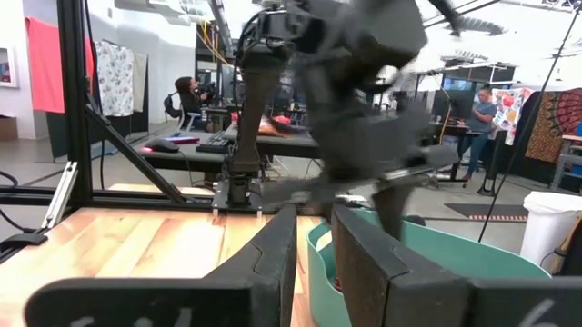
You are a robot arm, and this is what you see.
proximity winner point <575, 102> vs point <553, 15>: point <575, 102>
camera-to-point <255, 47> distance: 50 cm
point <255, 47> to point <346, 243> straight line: 47 cm
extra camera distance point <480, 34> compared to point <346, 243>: 465 cm
